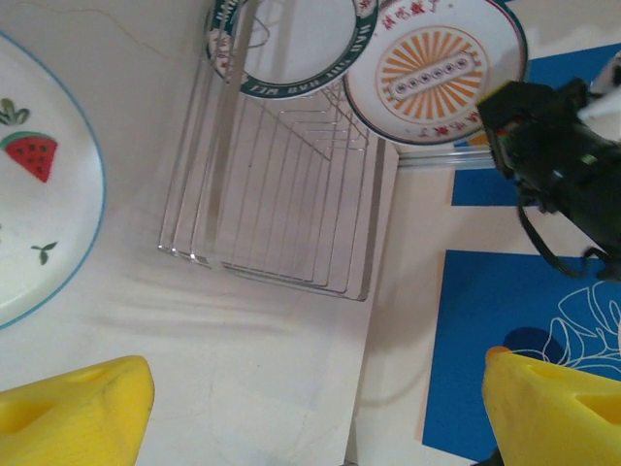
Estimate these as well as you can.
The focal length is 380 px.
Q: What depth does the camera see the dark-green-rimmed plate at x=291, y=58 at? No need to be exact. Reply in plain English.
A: The camera is separated from the dark-green-rimmed plate at x=291, y=58 by 390mm.
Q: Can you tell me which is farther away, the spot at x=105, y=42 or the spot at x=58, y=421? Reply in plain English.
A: Comparing the spot at x=105, y=42 with the spot at x=58, y=421, the object at greater depth is the spot at x=105, y=42.
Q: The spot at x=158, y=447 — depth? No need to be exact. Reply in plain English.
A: The photo places the spot at x=158, y=447 at a depth of 380mm.
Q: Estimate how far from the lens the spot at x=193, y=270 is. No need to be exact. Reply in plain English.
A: In camera coordinates, the spot at x=193, y=270 has a depth of 413mm.
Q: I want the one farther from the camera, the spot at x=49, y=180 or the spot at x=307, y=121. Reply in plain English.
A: Depth comparison of the spot at x=49, y=180 and the spot at x=307, y=121: the farther is the spot at x=307, y=121.
